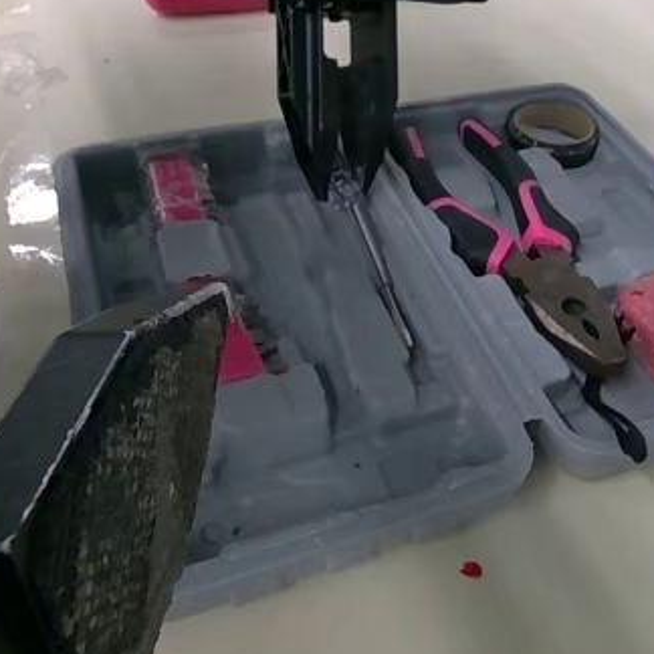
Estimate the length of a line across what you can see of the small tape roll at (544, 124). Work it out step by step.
Physical size ≈ 4.3 cm
Opposite edges: (512, 112), (596, 146)
Apparent size = sqrt((596 - 512)^2 + (146 - 112)^2) = 91 px
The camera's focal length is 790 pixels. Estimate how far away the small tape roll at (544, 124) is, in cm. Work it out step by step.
Depth = focal length * physical size / apparent size = 790 * 4.3 / 91 = 37.3 cm
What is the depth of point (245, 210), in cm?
31.3
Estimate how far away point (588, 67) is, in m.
0.466
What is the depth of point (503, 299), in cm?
27.7
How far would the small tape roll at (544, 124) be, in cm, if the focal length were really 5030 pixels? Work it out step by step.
Depth = focal length * physical size / apparent size = 5030 * 4.3 / 91 = 237.7 cm
